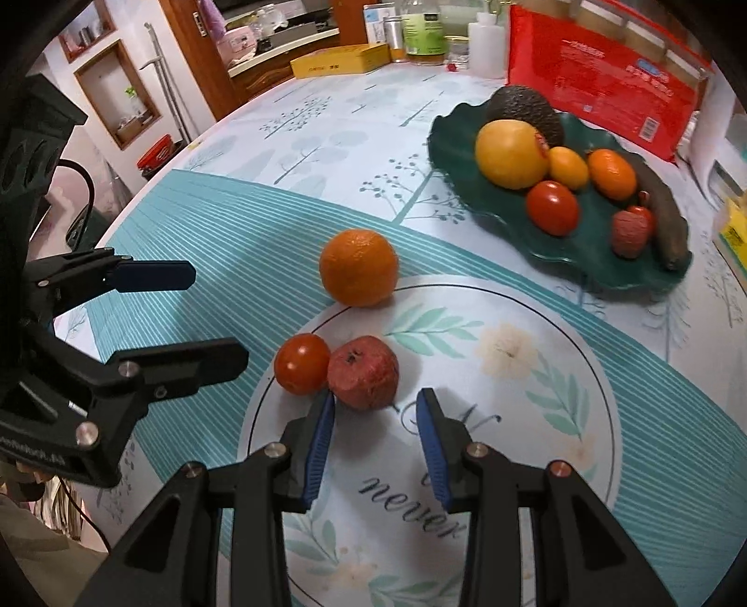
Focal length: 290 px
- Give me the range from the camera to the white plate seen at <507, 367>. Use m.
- 0.128 m
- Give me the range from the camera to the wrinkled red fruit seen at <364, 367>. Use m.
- 0.112 m
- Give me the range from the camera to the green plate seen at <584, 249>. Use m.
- 0.143 m
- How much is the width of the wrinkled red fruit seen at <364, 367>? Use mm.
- 29 mm
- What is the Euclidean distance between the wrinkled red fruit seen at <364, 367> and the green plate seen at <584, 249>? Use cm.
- 15.6 cm
